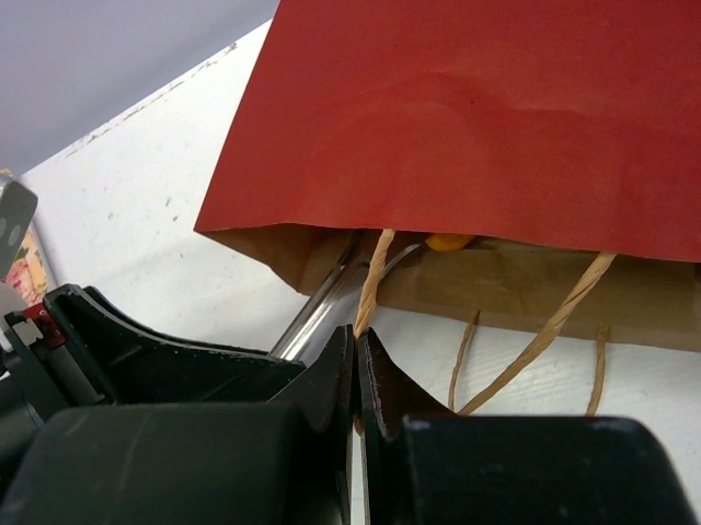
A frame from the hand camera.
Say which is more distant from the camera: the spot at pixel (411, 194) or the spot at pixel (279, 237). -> spot at pixel (279, 237)
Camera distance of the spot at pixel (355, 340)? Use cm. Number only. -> 13.5
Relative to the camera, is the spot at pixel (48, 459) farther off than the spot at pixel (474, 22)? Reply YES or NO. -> NO
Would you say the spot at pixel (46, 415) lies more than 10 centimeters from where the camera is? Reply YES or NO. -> YES
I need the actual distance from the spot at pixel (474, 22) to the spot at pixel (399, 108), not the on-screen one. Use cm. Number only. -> 6.1
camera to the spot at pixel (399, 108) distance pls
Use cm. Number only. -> 18.8
